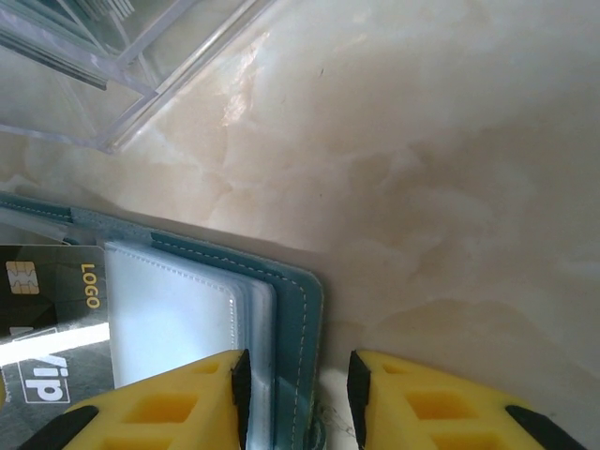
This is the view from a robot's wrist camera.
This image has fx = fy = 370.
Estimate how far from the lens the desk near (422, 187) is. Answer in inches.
about 3.0 inches
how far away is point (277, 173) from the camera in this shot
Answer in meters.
about 0.091 meters
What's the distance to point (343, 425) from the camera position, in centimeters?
about 9.9 centimeters
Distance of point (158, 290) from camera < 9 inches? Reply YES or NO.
YES
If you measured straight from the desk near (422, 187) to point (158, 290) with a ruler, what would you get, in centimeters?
about 8.0 centimeters
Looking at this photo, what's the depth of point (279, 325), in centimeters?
about 9.6 centimeters
